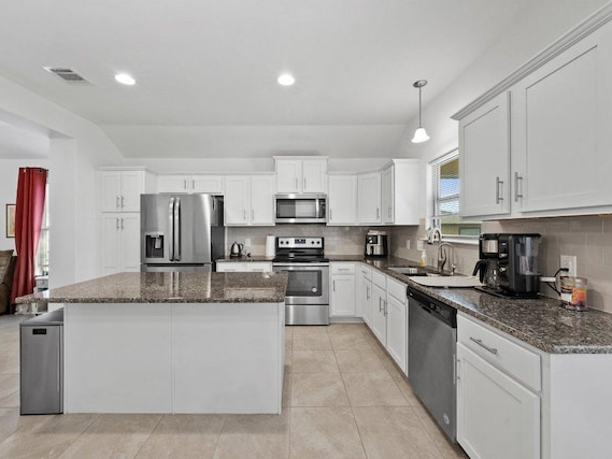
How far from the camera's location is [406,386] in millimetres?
2667

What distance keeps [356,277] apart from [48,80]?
13.4ft

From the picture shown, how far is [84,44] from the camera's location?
2.42 metres

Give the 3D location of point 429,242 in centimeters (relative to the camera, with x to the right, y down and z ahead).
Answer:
(134, 14, 347)

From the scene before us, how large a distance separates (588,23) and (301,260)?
3.53 meters

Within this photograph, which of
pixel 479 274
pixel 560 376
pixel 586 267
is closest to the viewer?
pixel 560 376

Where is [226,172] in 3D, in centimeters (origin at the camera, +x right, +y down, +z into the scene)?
(-118, -84, 460)

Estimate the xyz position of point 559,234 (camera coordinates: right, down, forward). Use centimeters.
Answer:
(147, 3, 188)

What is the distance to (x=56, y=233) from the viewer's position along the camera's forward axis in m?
3.92

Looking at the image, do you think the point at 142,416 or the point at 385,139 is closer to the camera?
the point at 142,416

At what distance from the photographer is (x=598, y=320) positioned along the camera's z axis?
1.45 m

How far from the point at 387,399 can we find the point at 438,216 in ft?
6.88

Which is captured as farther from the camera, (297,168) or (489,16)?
(297,168)

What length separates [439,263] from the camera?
3192 millimetres

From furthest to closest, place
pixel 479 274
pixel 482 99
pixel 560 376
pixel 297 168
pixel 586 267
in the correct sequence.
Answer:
pixel 297 168 → pixel 479 274 → pixel 482 99 → pixel 586 267 → pixel 560 376

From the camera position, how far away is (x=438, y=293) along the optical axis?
2036 mm

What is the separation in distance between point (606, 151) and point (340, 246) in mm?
3803

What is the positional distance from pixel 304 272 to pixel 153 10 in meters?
3.16

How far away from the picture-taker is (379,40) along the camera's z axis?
96.2 inches

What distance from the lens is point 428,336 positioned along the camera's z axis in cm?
215

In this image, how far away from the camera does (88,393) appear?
2.12 metres

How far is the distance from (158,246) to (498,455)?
13.2 ft

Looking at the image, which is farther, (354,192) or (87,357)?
(354,192)
